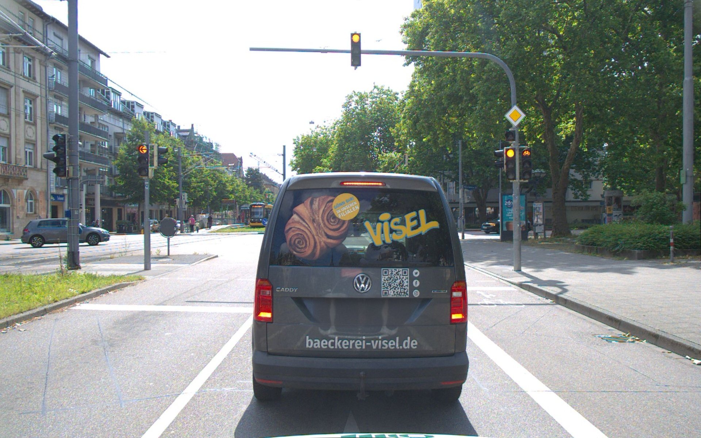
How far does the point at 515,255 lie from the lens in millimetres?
20321

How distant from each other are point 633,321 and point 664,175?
34.3 m

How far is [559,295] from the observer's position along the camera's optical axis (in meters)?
10.8

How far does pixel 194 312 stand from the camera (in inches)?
357

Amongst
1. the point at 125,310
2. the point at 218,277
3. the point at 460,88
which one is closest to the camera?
the point at 125,310

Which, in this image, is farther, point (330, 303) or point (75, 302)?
point (75, 302)

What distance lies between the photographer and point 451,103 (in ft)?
114

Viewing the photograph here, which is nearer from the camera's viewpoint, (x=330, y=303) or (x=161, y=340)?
(x=330, y=303)

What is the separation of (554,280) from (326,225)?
32.9 ft

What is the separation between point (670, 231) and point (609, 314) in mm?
10703

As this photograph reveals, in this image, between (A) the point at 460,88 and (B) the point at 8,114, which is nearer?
(A) the point at 460,88

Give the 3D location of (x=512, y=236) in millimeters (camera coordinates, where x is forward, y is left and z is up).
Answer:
(30083, -7943, -1031)

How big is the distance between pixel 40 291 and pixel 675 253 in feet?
54.6

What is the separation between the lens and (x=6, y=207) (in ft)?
150

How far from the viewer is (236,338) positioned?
24.0 feet

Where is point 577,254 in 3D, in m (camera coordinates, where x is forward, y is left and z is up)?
(19.91, -7.48, -1.25)

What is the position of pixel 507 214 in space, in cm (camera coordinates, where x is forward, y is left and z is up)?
(3000, -771, 5)

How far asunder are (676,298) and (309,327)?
7.98 metres

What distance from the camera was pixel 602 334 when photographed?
7.96 metres

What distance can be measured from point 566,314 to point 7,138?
48.1 metres

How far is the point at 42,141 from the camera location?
51108 millimetres

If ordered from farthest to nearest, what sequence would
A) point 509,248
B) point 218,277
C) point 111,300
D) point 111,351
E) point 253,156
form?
1. point 253,156
2. point 509,248
3. point 218,277
4. point 111,300
5. point 111,351

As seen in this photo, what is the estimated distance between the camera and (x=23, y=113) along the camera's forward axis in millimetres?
48179
